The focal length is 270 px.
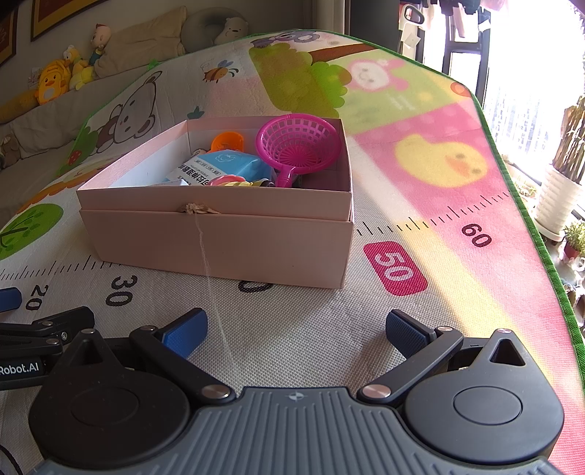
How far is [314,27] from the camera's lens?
66.2 centimetres

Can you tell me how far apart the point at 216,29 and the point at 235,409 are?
139.0 cm

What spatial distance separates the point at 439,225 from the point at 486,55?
281.8cm

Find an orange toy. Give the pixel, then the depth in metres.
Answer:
(227, 140), 0.301 metres

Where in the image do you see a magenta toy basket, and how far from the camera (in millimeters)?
(296, 144), 276 millimeters

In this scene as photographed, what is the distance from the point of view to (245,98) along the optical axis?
0.446 metres

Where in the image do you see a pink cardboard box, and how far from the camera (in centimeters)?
(219,244), 16.0 centimeters

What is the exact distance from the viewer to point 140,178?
0.230 m

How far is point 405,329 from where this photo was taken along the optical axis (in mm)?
109

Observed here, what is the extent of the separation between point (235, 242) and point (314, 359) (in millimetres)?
80

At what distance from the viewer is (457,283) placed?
17.6cm

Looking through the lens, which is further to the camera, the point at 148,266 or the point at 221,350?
the point at 148,266

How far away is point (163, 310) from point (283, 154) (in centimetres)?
19.2

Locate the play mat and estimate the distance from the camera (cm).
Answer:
(438, 164), 29.9 cm

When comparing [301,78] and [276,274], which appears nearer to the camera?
[276,274]

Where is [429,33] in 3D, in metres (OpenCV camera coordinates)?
(1.618, -2.588, 2.231)

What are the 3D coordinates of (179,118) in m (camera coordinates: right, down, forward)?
(-0.246, -0.272, 0.495)

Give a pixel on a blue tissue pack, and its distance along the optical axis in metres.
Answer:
(223, 166), 0.222 metres

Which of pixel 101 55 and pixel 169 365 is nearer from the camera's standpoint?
pixel 169 365

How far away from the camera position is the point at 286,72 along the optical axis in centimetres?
43.1

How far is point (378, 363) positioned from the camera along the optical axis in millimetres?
132

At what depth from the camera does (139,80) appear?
58.3 cm
